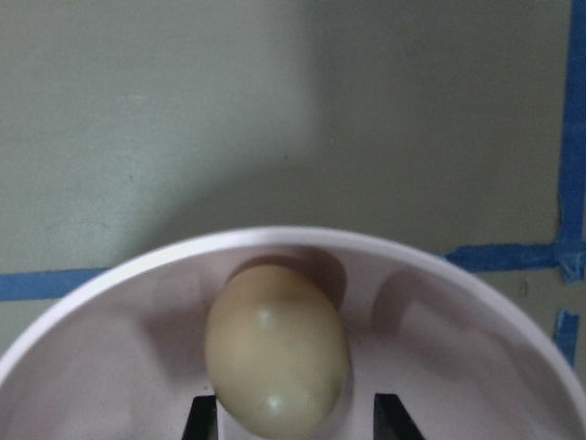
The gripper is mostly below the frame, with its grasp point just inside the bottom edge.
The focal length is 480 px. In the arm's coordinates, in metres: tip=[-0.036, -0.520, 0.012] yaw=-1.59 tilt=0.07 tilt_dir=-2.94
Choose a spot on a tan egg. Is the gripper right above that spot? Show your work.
Tan egg: at (275, 350)
Going straight down, the gripper lands at: (294, 423)
Gap right in the image ≈ -0.006 m
Gap up in the image ≈ 0.032 m
Image right, in the arm's axes = (cos(yaw), sin(yaw)) = (cos(-1.59), sin(-1.59)) = (-0.019, -1.000)
Image up, in the arm's axes = (-sin(yaw), cos(yaw)) = (1.000, -0.019)
Move = gap right × image right + gap up × image up = -0.006 × (-0.019, -1.000) + 0.032 × (1.000, -0.019) = (0.032, 0.005) m
Goal = tip + move = (-0.036, -0.520) + (0.032, 0.005) = (-0.004, -0.515) m
Length of the move = √(0.032² + 0.005²) = 0.032 m
Lined up (within 0.02 m)? 0.032 ≥ 0.02, so no
